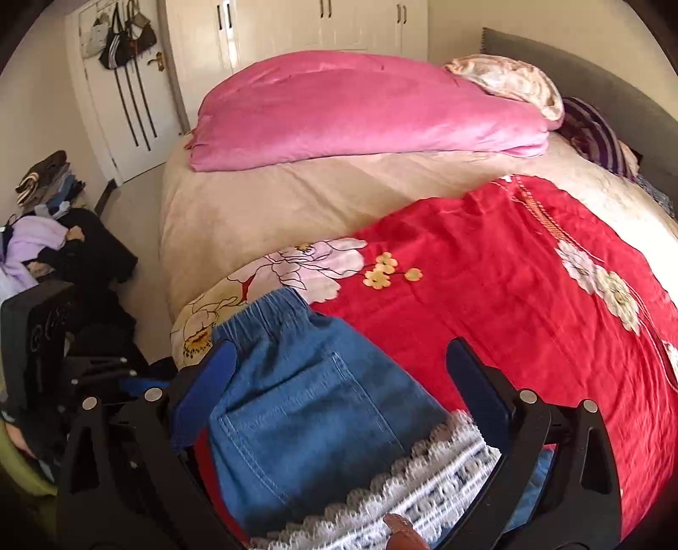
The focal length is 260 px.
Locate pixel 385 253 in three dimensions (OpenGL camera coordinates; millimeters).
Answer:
(53, 19, -287)

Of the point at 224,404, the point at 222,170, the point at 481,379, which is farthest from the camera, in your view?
the point at 222,170

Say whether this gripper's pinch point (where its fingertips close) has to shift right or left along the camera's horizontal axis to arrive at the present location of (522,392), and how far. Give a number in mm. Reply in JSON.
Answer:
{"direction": "right", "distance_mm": 60}

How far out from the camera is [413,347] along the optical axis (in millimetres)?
219

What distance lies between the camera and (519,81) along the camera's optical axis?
63.6cm

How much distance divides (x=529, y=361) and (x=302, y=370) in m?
0.209

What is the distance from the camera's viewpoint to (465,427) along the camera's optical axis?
138mm

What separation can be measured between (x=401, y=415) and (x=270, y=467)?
103 millimetres

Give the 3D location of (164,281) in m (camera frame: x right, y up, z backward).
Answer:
(-0.265, -0.017, -0.336)

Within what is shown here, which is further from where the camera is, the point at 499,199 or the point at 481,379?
the point at 499,199

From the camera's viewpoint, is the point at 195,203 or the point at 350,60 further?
the point at 350,60

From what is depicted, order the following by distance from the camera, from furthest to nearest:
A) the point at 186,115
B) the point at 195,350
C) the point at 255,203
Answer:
the point at 186,115 > the point at 255,203 > the point at 195,350

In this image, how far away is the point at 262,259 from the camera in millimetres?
298

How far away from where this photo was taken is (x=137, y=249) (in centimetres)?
114.1

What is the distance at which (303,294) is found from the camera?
25.4 centimetres

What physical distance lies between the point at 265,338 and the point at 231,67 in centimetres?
208.1

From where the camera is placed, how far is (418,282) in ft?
0.878

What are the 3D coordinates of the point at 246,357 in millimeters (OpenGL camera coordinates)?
(-64, -61, -168)

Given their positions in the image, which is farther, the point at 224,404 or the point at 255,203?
the point at 255,203

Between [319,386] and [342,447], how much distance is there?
50 mm

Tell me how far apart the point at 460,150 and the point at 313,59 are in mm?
446

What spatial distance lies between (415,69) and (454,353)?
88.2 cm

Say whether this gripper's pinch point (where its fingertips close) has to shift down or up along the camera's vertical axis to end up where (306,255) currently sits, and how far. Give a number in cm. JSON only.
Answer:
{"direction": "up", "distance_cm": 5.3}

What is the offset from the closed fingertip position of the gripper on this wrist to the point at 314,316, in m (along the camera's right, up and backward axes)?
(-0.019, 0.002, -0.064)

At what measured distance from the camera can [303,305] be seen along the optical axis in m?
0.198

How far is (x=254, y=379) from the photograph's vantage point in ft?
0.542

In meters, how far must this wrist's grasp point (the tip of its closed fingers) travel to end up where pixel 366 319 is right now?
0.115
